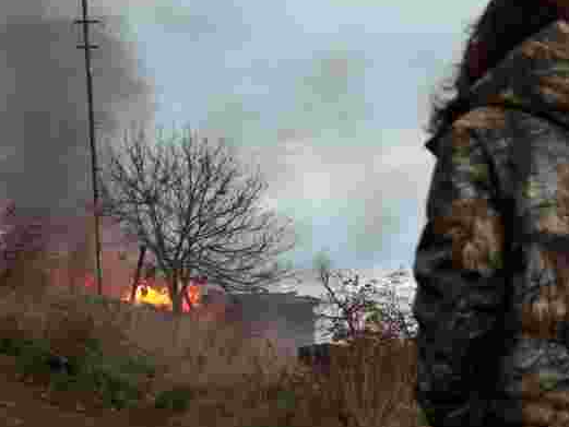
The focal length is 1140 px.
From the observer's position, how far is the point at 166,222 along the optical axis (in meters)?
29.0

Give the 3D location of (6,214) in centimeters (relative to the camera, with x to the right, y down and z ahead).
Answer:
(-766, 3, 3156)

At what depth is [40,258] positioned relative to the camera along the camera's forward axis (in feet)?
65.8

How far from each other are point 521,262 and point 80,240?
86.2 feet

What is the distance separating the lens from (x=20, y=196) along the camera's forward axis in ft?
116

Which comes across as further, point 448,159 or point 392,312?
point 392,312

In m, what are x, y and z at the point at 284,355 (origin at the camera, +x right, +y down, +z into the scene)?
(0.00, 1.73, 14.03)

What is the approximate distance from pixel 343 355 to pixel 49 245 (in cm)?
1639

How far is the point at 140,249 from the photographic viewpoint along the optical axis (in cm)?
2923

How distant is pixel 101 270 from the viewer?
28.2 metres

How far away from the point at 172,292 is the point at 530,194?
82.4 feet

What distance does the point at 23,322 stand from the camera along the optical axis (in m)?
12.5

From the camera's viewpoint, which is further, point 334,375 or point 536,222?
point 334,375

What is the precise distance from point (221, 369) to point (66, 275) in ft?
27.1

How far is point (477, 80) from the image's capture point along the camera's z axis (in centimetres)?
389

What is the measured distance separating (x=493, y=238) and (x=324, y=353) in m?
8.26

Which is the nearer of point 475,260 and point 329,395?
point 475,260

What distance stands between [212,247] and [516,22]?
983 inches

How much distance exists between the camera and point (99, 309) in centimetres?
1418

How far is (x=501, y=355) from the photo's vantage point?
3512 mm

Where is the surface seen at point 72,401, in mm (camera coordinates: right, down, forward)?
(-2026, 1795, 11030)
